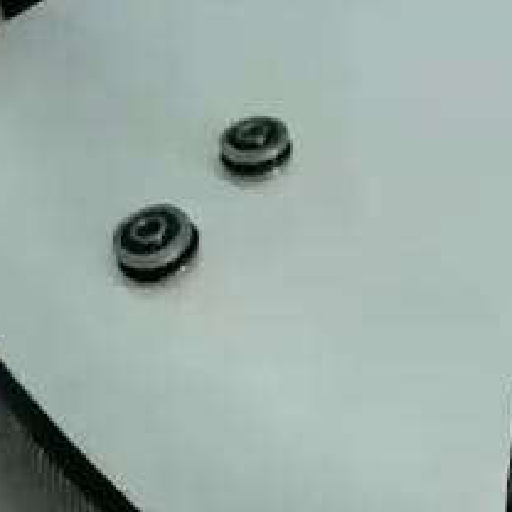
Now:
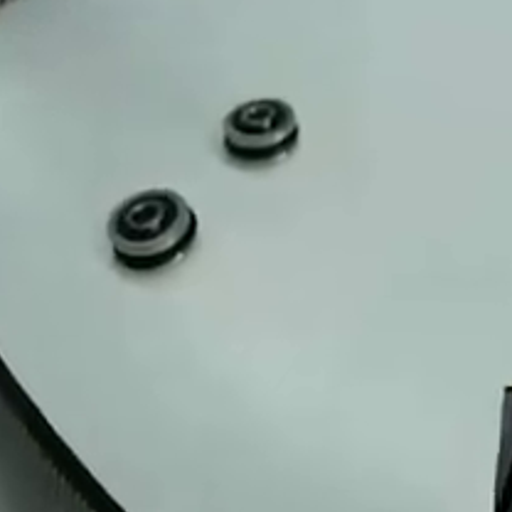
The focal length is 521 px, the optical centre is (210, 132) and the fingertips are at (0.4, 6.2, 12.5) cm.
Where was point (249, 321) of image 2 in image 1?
[254, 328]
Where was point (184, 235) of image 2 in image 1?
[186, 249]
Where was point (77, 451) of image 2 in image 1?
[86, 454]
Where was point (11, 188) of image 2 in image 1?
[10, 207]
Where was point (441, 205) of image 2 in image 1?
[433, 212]
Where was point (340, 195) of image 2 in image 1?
[336, 209]
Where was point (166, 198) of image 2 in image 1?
[168, 213]
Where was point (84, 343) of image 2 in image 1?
[94, 355]
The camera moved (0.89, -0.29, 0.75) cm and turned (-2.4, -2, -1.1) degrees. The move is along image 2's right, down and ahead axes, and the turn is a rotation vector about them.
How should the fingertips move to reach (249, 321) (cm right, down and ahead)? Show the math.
Match in image 1: (254, 328)
Lens distortion: large, but it mostly cancels out here
Without the rotation = (254, 328) rotated by (2.4, 2, 1.1) degrees = (268, 305)
Disparity in x = 268 - 249 = 19 px
Pixels from centre = 268 - 210 = 58 px
Depth = (focal length * move right - pixels from centre * move ahead) / disparity = (521 * 0.89 - 58 * 0.75) / 19 = (463.69 - 43.5) / 19 = 420.19 / 19 = 22.1 cm
Right of the camera ~ 1.7 cm
Down from the camera ~ 8.4 cm
From the fingertips = (right, down, depth) - fingertips = (1.7, 8.4, 22.1) - (0.4, 6.2, 12.5) = (1.3, 2.2, 9.6) cm
Would closing now pinch that exact spot? no
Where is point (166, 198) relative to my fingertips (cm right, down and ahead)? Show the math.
Match in image 1: (168, 213)
Lens distortion: small
Without the rotation = (168, 213) rotated by (2.4, 2, 1.1) degrees = (185, 190)
Disparity in x = 185 - 166 = 19 px
Pixels from centre = 185 - 210 = -25 px
Depth = (focal length * move right - pixels from centre * move ahead) / disparity = (521 * 0.89 - (-25) * 0.75) / 19 = (463.69 - (-18.75)) / 19 = 482.44 / 19 = 25.4 cm
Right of the camera = (x - centre x) * depth / focal length = (166 - 210) * 25.4 / 521 = -2.1 cm
Down from the camera = (y - centre y) * depth / focal length = (198 - 132) * 25.4 / 521 = 3.2 cm
From the fingertips = (right, down, depth) - fingertips = (-2.1, 3.2, 25.4) - (0.4, 6.2, 12.5) = (-2.5, -3.0, 12.9) cm
Would closing now pinch that exact spot? no
